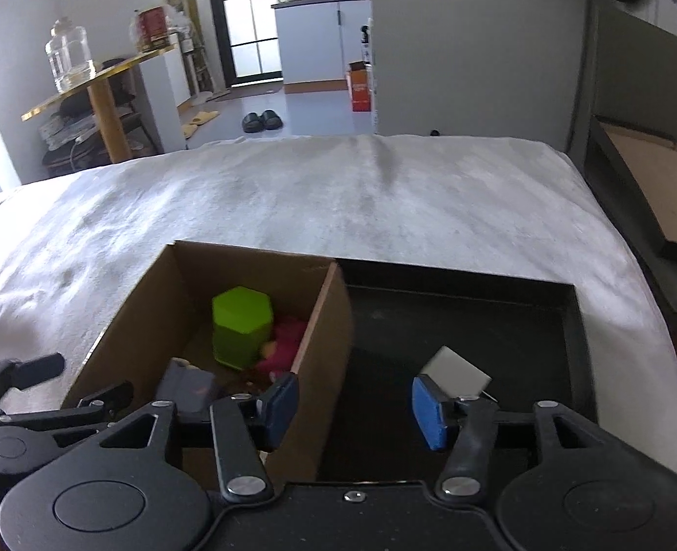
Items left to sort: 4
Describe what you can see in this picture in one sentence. My gripper is over a bed or table covered in pale cloth, facing an open box with a few objects in it and a tray holding a small block, with a room and a pair of shoes on the floor behind.
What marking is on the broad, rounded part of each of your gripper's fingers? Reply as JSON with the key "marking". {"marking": "oval outline"}
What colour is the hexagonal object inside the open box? Bright green
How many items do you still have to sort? 4 items
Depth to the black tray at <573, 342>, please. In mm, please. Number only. 272
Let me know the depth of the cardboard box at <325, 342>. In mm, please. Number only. 226
